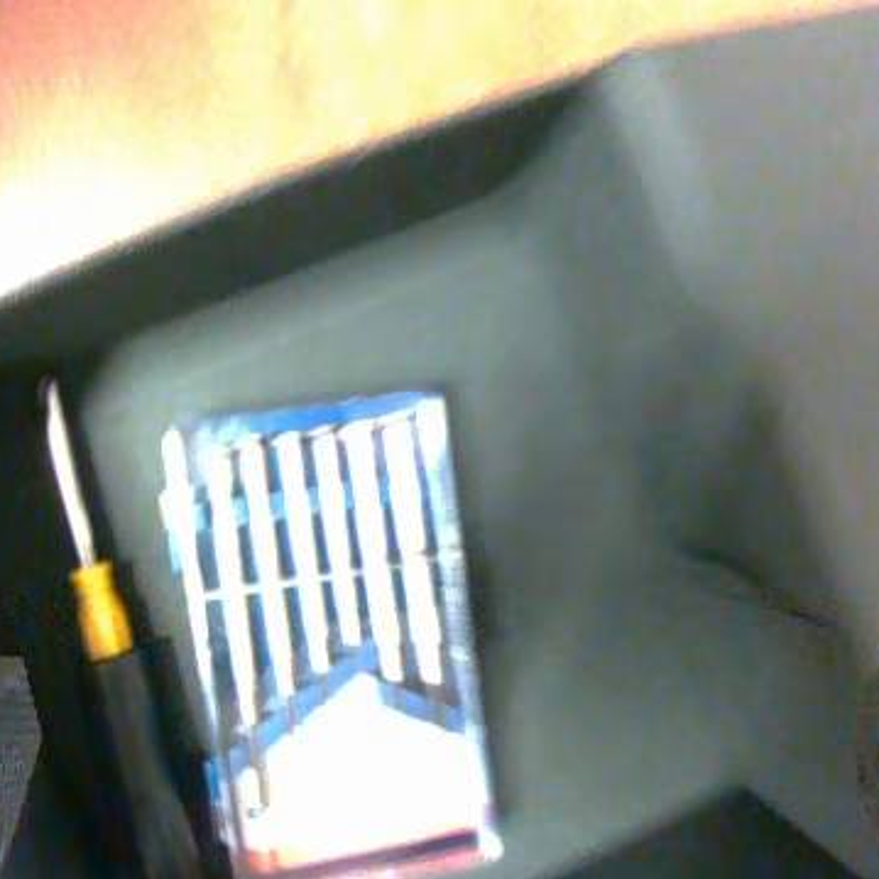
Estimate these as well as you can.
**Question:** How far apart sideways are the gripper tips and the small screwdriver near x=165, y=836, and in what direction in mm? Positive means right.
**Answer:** -64

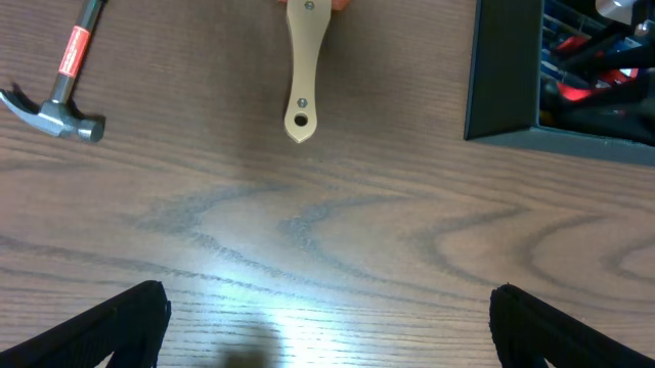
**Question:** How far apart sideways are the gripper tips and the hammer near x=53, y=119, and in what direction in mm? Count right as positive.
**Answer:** -191

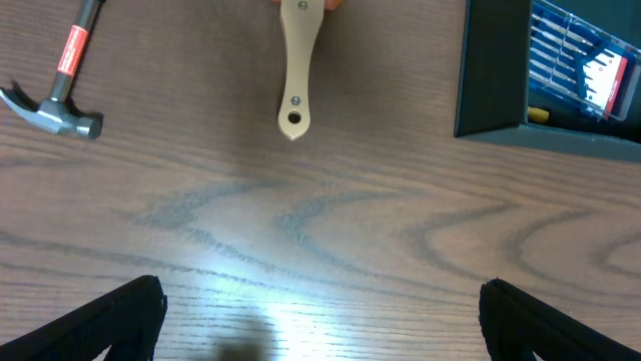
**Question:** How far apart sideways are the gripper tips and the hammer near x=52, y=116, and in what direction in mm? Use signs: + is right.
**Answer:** -191

